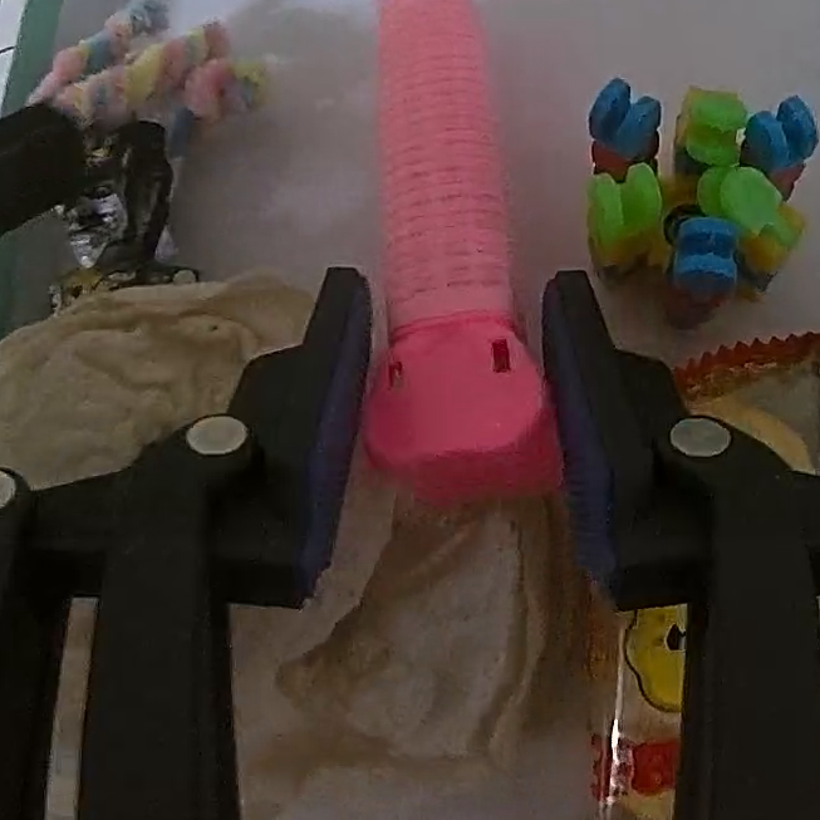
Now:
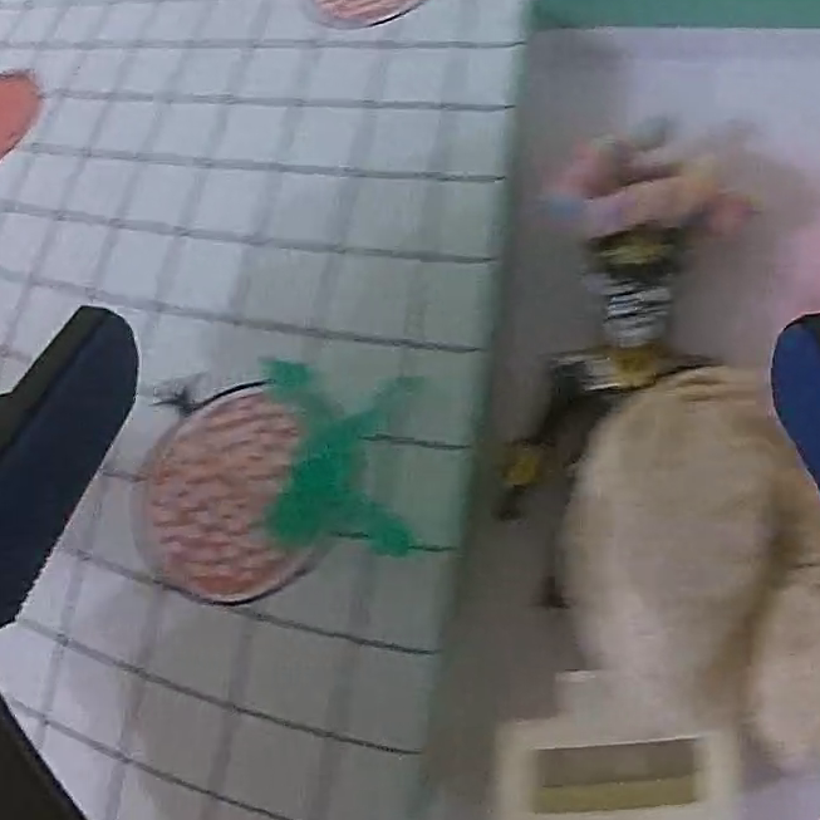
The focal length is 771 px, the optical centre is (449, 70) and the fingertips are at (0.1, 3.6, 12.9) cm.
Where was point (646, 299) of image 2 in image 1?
[91, 213]
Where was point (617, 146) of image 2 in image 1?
[96, 46]
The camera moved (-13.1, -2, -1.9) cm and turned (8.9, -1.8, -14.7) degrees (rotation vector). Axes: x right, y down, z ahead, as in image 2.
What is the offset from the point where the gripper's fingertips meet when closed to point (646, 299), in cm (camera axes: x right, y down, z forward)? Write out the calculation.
Match in image 1: (91, 213)
Lens distortion: significant, but it mostly cancels in the depth
Without the rotation = (91, 213) rotated by (-8.9, 1.8, 14.7) degrees = (69, 241)
Parallax in x = 69 - 646 = -577 px
Pixels from centre = 69 - 449 = -380 px
Depth = (focal length × move right - pixels from centre × move ahead) / parallax = (771 × (-13.1) - (-380) × (-1.9)) / (-577) = (-10100.1 - 722) / (-577) = -10822.1 / (-577) = 18.8 cm
Right of the camera ≈ 5.0 cm
Down from the camera ≈ 5.9 cm
From the fingertips = (right, down, depth) - fingertips = (5.0, 5.9, 18.8) - (0.1, 3.6, 12.9) = (4.9, 2.3, 5.9) cm
Between the fingers? no
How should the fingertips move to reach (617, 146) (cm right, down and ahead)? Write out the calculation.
Match in image 1: (96, 46)
Lens distortion: significant, but it mostly cancels in the depth
Without the rotation = (96, 46) rotated by (-8.9, 1.8, 14.7) degrees = (127, 80)
Parallax in x = 127 - 617 = -490 px
Pixels from centre = 127 - 449 = -322 px
Depth = (focal length × move right - pixels from centre × move ahead) / parallax = (771 × (-13.1) - (-322) × (-1.9)) / (-490) = (-10100.1 - 611.8) / (-490) = -10711.9 / (-490) = 21.9 cm
Right of the camera = (x - centre x) × depth / focal length = (617 - 449) × 21.9 / 771 = 4.8 cm
Down from the camera = (y - centre y) × depth / focal length = (146 - 70) × 21.9 / 771 = 2.2 cm
From the fingertips = (right, down, depth) - fingertips = (4.8, 2.2, 21.9) - (0.1, 3.6, 12.9) = (4.7, -1.4, 9.0) cm
Between the fingers? no
